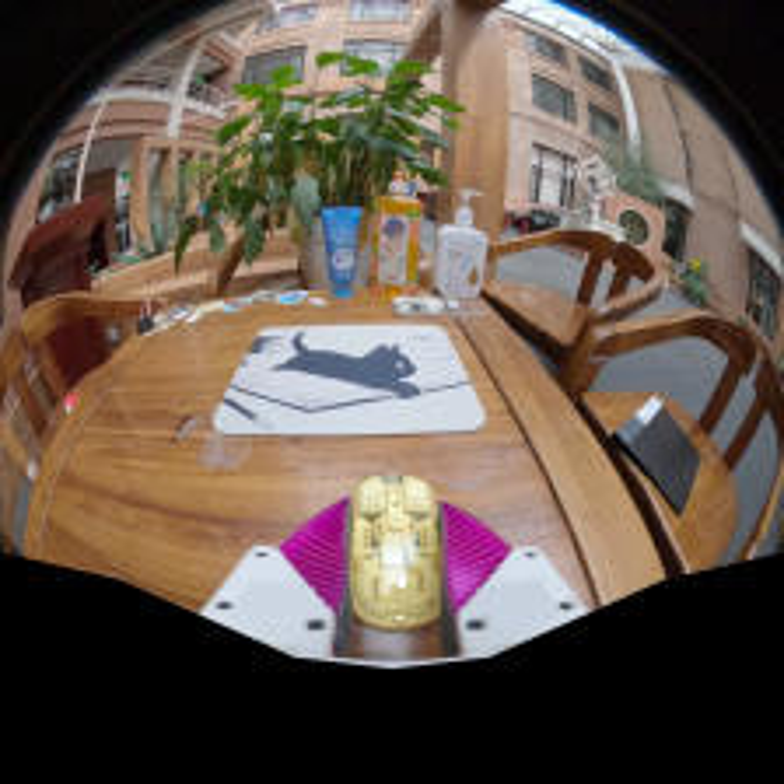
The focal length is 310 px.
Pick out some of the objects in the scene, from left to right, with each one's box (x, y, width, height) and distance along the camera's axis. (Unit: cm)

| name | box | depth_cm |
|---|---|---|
| white cat mouse pad | [214, 326, 272, 108] | 31.7 |
| blue tube | [322, 206, 38, 92] | 43.7 |
| orange soap bottle | [371, 172, 53, 126] | 42.7 |
| white pump bottle | [434, 189, 52, 109] | 47.9 |
| wooden chair | [483, 231, 182, 133] | 89.2 |

